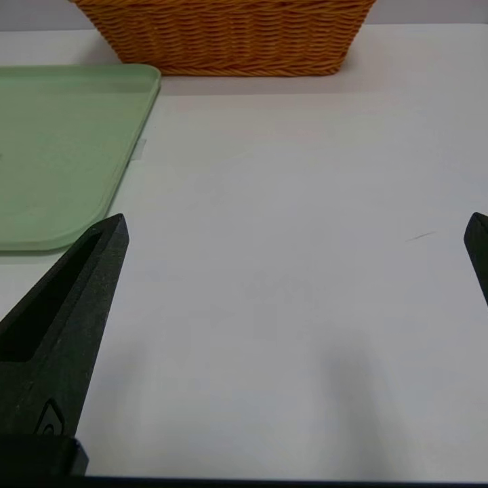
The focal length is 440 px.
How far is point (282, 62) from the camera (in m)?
0.44
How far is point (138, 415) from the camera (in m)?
0.18
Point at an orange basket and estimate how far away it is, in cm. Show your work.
Position in the image: (203, 38)
Endpoints: (105, 38), (353, 38)
Apparent size = 353 - 105 = 248 px
Physical size ~ 23.6 cm
Depth = focal length * physical size / apparent size = 440 * 23.6 / 248 = 41.9 cm
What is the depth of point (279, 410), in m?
0.19
